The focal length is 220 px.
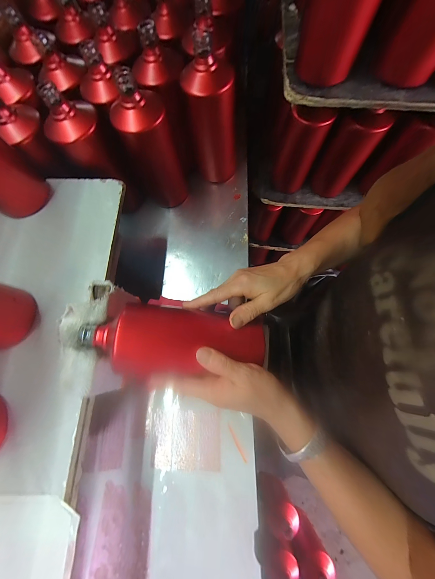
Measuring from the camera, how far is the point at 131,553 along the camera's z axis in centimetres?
29.6

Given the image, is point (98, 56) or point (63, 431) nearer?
point (63, 431)

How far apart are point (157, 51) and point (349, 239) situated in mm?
383

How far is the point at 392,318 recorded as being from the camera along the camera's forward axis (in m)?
0.196

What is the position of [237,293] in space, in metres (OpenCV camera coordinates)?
(0.024, 0.005, 0.261)

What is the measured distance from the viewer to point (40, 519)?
0.221 meters

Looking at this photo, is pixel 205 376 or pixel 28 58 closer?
pixel 205 376

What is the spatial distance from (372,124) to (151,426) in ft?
2.083

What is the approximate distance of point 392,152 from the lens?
17.79 inches

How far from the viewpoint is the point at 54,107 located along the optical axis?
28.7 centimetres

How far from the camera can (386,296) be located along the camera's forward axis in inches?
8.10

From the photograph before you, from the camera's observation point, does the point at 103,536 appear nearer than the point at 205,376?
No

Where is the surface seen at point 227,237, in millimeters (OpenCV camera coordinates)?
(20, -104, 428)

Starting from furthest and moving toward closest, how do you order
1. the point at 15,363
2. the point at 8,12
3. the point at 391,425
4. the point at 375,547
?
1. the point at 8,12
2. the point at 15,363
3. the point at 375,547
4. the point at 391,425

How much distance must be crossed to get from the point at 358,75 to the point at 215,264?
0.367 meters

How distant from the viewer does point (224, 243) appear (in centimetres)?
42.6

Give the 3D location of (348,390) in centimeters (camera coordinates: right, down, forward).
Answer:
(13.9, 10.7, 22.9)

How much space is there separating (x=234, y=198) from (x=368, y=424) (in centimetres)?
41.4

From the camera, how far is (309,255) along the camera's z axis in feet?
0.930

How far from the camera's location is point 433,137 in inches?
15.51

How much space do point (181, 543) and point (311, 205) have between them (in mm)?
658

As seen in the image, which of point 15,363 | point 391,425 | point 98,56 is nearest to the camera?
point 391,425

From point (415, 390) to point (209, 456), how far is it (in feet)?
0.925
